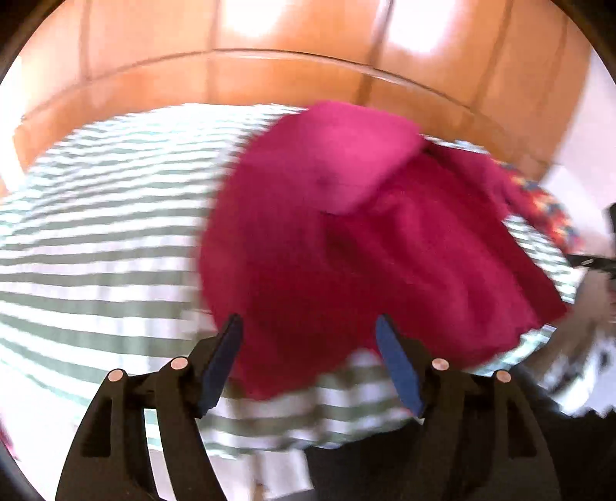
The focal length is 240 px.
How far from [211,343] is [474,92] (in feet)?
2.985

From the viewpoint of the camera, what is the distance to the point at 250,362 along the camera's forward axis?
14.7 cm

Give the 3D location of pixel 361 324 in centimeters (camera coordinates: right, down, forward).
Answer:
(4.4, 4.8, 17.9)

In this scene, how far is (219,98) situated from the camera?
473mm

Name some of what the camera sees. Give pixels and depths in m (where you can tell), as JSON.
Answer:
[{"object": "magenta long-sleeved shirt", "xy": [347, 239], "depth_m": 0.230}, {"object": "green-and-white striped bedsheet", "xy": [96, 239]}]

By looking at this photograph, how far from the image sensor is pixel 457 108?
1.758 feet

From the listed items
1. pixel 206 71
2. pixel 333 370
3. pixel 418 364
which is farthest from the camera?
pixel 206 71

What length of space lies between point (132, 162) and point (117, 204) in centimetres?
10.5

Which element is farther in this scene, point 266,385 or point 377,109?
point 377,109

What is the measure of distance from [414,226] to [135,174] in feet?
1.189

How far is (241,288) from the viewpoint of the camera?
177 mm

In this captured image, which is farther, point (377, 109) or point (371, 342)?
point (377, 109)

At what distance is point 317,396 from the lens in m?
0.142

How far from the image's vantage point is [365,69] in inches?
17.87

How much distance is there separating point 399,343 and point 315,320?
0.306 feet

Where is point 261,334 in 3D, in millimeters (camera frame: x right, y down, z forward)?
(-31, 51, 160)

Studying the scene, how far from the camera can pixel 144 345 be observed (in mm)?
134

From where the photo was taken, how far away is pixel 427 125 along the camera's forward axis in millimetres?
592
